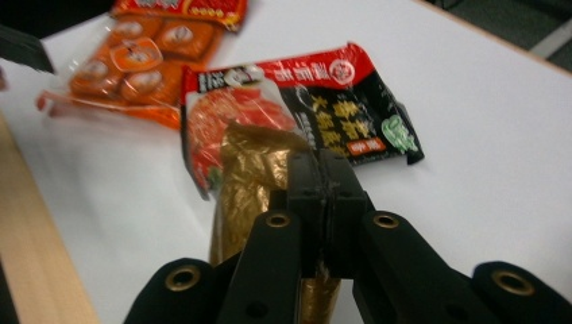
Query: What distance separates point x=16, y=250 from the camera, in centimetres? Digits only.
Result: 25.6
Query: Is point x=174, y=116 or is point x=456, y=33 the farther one from the camera?
Result: point x=456, y=33
Query: depth check: point x=184, y=224 vs point x=352, y=70, which is farther
Result: point x=352, y=70
Query: does point x=319, y=30 exceed 60 cm in distance from the camera
Return a boolean.
Result: false
Query: Would point x=46, y=267 be more than 50 cm from the camera in this shot? Return a boolean.
Result: false
Query: How distant is point x=174, y=116 from point x=184, y=224, in centimetres? Digits only.
Result: 10.8
Query: What's the spatial distance between point x=46, y=267 and point x=352, y=70, in centimetres? Digits only.
Result: 33.7
